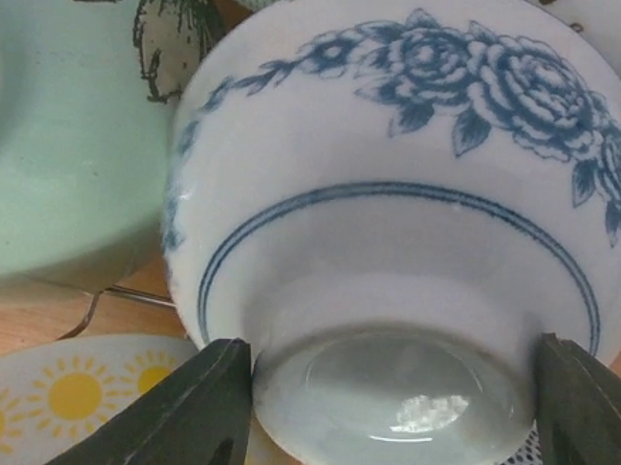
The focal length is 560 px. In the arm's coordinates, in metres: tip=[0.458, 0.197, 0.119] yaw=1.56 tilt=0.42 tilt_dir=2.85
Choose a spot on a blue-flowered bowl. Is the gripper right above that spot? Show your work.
Blue-flowered bowl: at (409, 162)
Going straight down, the gripper lands at: (393, 370)
Gap right in the image ≈ 0.002 m
Gap up in the image ≈ 0.036 m
Image right, in the arm's axes = (cos(yaw), sin(yaw)) = (cos(1.56), sin(1.56)) = (0.011, 1.000)
Image up, in the arm's axes = (-sin(yaw), cos(yaw)) = (-1.000, 0.011)
Move = gap right × image right + gap up × image up = 0.002 × (0.011, 1.000) + 0.036 × (-1.000, 0.011) = (-0.036, 0.002) m
New position = tip + move = (0.458, 0.197) + (-0.036, 0.002) = (0.422, 0.199) m
Length of the move = √((-0.036)² + 0.002²) = 0.036 m
Lined up (within 0.02 m)? 0.036 ≥ 0.02, so no
